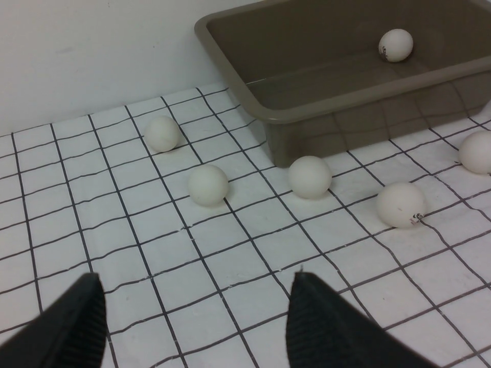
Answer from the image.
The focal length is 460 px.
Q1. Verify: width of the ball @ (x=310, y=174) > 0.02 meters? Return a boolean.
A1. true

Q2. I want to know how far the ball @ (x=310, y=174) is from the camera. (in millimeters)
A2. 432 millimeters

